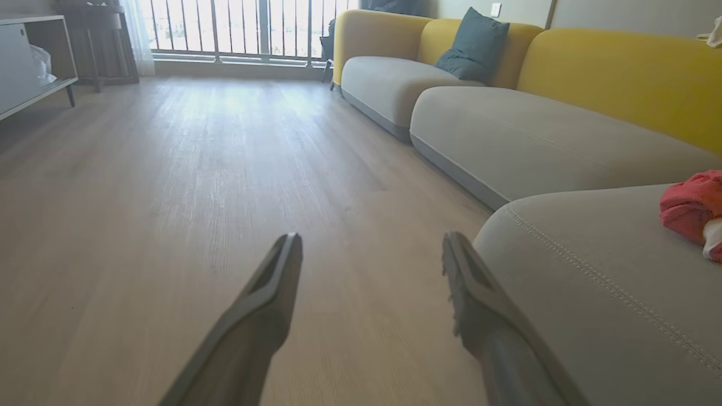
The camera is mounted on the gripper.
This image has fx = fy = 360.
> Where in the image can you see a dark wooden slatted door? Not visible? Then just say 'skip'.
skip
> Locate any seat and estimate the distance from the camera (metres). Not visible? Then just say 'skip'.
(614, 298), 0.42 meters
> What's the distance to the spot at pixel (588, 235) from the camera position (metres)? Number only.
0.50
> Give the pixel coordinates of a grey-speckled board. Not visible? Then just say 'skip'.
skip
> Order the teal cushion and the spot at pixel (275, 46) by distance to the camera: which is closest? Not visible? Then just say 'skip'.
teal cushion
